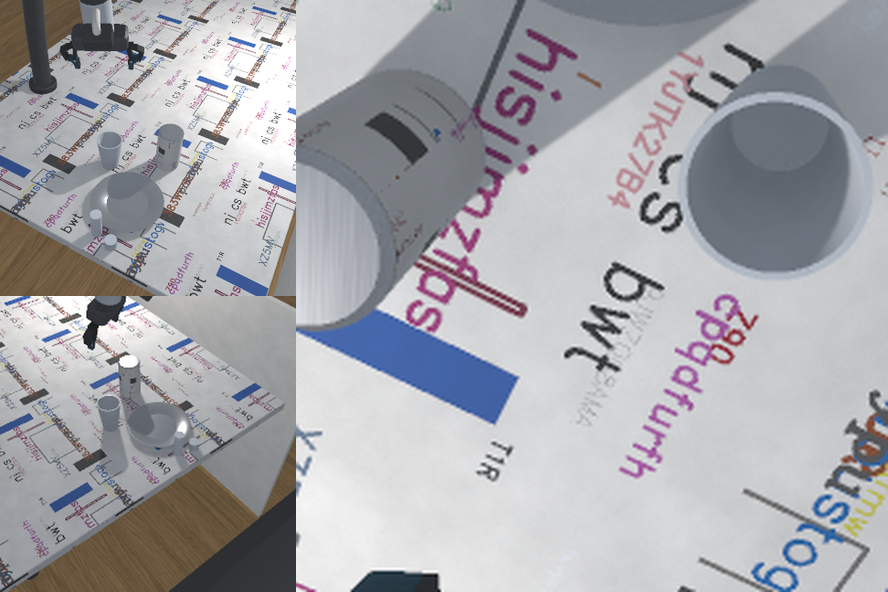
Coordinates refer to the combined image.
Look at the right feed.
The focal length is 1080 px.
depth reading for pixel (410, 283) - 0.507 meters.
extra camera distance the cup near (776, 177) compared to the can near (341, 198) - 0.085 meters.
camera-to-pixel (616, 220) distance - 0.476 meters.
range the cup near (776, 177) to the can near (341, 198) - 0.178 meters.
pixel (444, 72) range from camera - 0.464 meters.
d(pixel (802, 30), pixel (616, 220)) - 0.113 meters.
